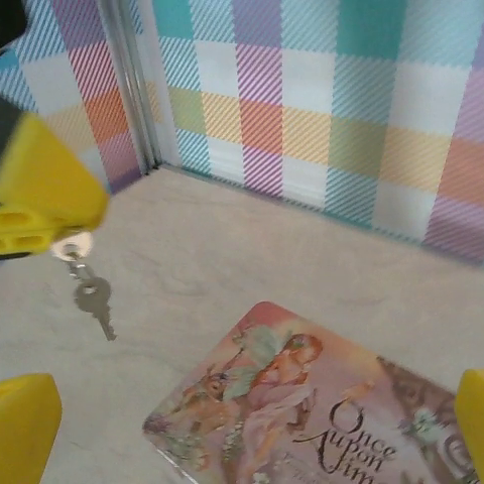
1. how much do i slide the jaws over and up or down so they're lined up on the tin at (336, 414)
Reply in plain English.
68 mm to the right and 196 mm down to line up with the tin at (336, 414).
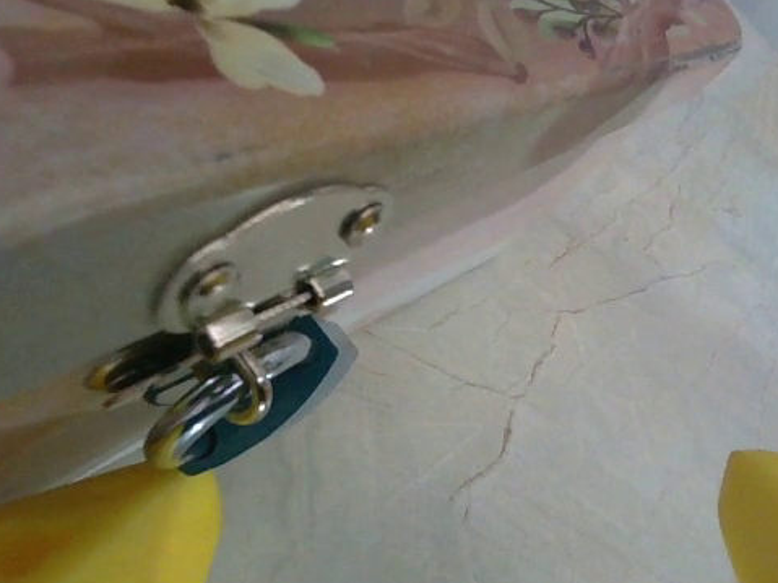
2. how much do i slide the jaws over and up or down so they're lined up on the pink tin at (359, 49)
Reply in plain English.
12 mm to the left and 62 mm up to line up with the pink tin at (359, 49).
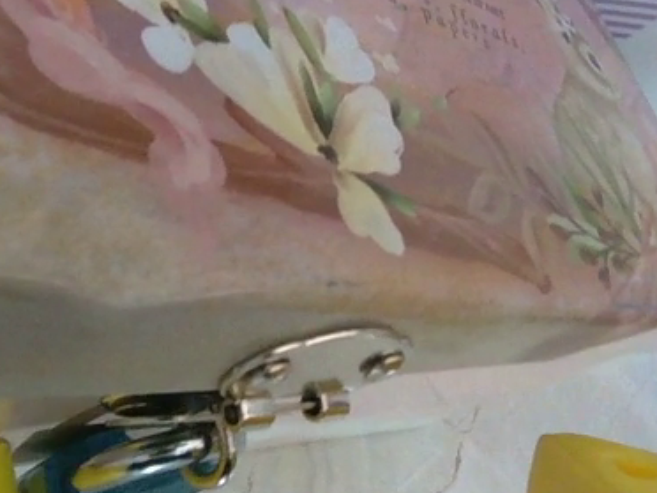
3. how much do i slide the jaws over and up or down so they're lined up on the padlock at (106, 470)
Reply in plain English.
21 mm to the left and 4 mm up to line up with the padlock at (106, 470).
